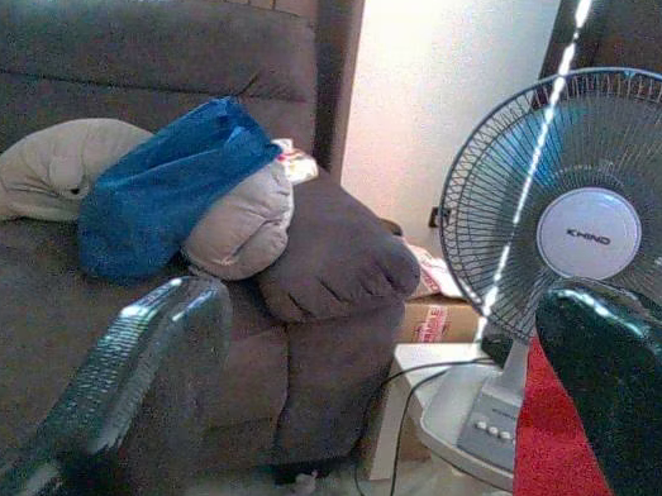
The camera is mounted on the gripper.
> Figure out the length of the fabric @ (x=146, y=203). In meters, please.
That's around 0.411 metres.
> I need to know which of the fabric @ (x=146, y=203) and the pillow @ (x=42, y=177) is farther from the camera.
Farther: the pillow
